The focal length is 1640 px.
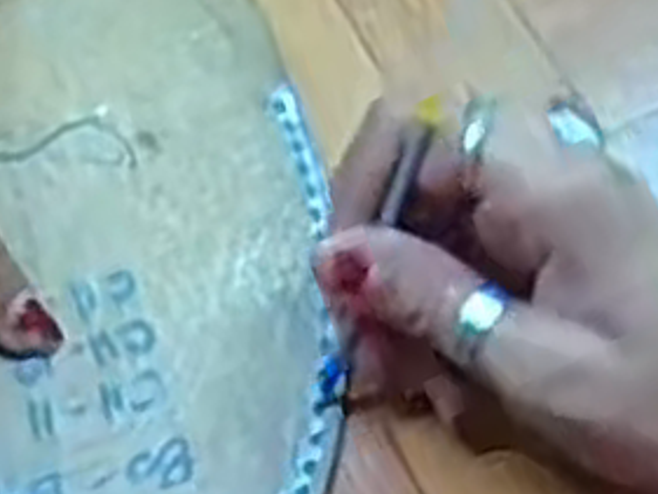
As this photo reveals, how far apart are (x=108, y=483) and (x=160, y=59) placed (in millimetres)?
129

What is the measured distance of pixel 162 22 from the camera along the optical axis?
1.530 ft

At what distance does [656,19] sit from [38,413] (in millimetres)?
225

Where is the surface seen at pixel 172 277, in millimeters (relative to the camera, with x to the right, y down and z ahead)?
(-40, 8, 420)

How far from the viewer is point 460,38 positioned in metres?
0.48

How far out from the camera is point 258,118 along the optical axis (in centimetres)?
45.0

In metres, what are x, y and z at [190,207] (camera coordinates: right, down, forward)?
(-0.036, -0.010, 0.432)

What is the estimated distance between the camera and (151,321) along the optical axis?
1.354ft

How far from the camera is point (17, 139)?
438 mm

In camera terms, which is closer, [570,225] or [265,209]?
[570,225]

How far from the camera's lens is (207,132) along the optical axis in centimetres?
44.5

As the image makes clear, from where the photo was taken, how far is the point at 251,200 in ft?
1.43

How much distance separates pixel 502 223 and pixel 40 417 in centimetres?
12.1

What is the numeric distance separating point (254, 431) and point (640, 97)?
159 mm

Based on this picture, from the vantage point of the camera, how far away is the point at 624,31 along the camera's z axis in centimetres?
49.4

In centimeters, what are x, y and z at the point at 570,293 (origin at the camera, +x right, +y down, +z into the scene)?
(5.2, 1.0, 36.5)

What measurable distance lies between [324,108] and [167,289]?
0.07 metres

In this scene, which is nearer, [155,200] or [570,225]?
[570,225]

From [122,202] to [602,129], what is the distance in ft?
0.46

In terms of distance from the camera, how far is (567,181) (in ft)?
1.19
